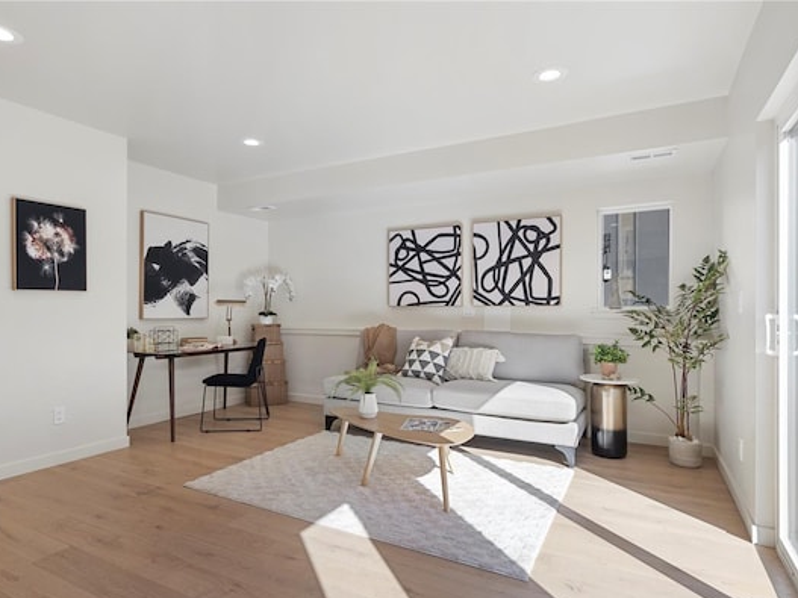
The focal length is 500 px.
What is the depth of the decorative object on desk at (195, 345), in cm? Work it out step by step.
Endpoints: (179, 346), (215, 344)
True size ≈ 33.6 cm
Size in the image = √((215 - 179)² + (346 - 344)²) = 36 px
Distance = focal length × true size / size in the image = 500 × 33.6 / 36 = 466.7 cm
